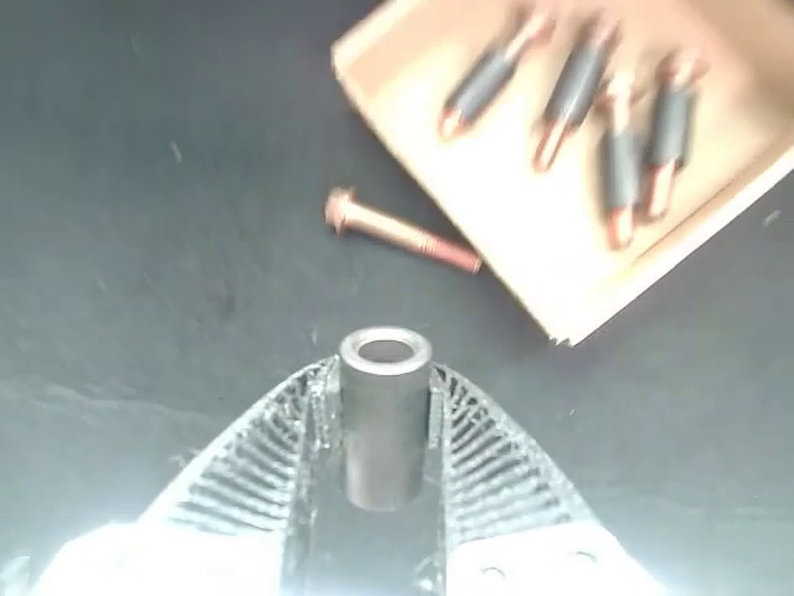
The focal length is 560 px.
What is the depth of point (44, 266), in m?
0.286
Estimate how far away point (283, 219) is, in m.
0.271
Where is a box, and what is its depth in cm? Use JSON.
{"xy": [521, 211], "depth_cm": 25.6}
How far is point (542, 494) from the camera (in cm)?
8.9
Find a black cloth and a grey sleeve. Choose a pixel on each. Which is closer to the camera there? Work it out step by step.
Black cloth: pixel (149, 185), depth ≈ 28.1 cm
Grey sleeve: pixel (382, 435), depth ≈ 12.2 cm
Compare the depths: 12.2 < 28.1
Answer: grey sleeve
